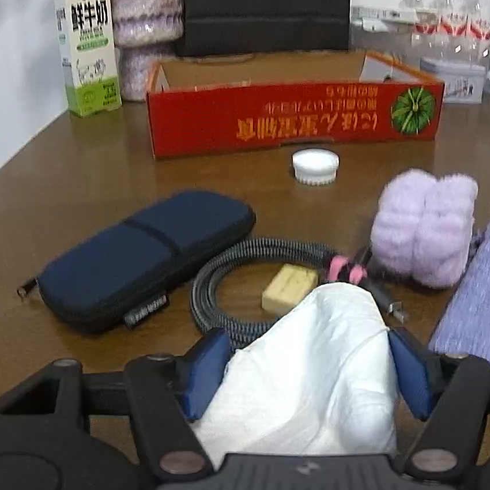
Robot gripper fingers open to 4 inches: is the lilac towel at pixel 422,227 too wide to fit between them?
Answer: No.
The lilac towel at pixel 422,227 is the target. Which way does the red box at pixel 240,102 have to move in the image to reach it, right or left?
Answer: Right.
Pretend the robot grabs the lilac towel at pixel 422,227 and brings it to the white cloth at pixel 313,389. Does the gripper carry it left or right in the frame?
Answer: Left.
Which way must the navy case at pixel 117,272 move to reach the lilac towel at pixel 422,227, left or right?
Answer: Right.
